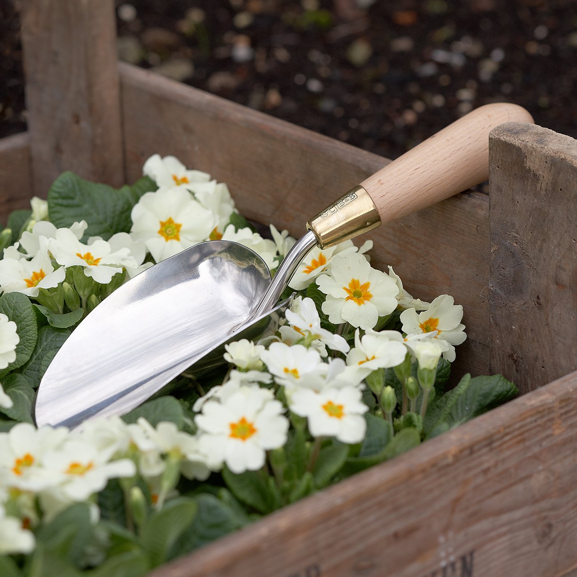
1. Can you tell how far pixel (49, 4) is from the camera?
The estimated depth of pixel (49, 4) from the camera is 31.2 inches.
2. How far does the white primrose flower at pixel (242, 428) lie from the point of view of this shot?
The depth at the white primrose flower at pixel (242, 428) is 19.9 inches.
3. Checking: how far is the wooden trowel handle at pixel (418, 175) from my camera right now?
The depth at the wooden trowel handle at pixel (418, 175) is 24.0 inches.
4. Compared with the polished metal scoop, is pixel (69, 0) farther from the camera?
yes
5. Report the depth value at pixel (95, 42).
The camera sees pixel (95, 42) at a depth of 31.0 inches.
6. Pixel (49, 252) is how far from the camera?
The distance from the camera to pixel (49, 252) is 25.3 inches.
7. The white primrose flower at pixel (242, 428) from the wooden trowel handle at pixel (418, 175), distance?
The Euclidean distance from the white primrose flower at pixel (242, 428) to the wooden trowel handle at pixel (418, 175) measures 7.0 inches.
